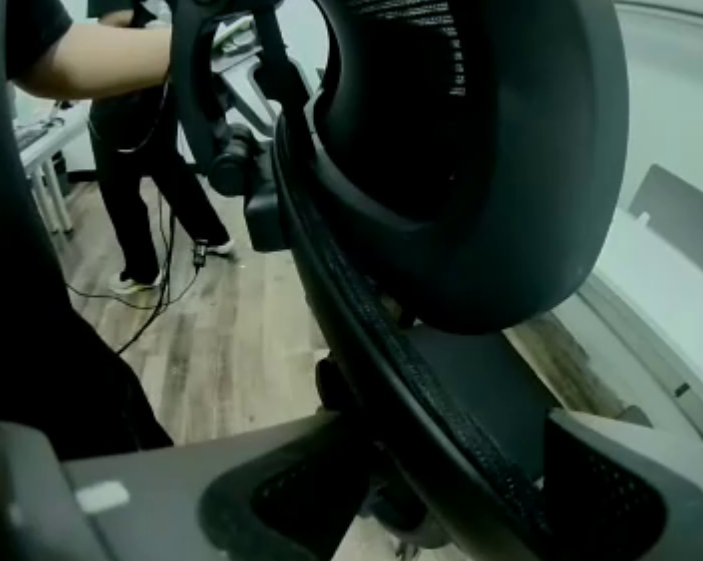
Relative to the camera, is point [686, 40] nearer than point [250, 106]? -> No
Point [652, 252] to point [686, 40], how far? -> 110.3 cm
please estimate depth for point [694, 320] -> 43.2 cm
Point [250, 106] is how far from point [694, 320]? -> 101.0 cm
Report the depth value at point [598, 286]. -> 60.1 cm
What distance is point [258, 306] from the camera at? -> 143.9 cm
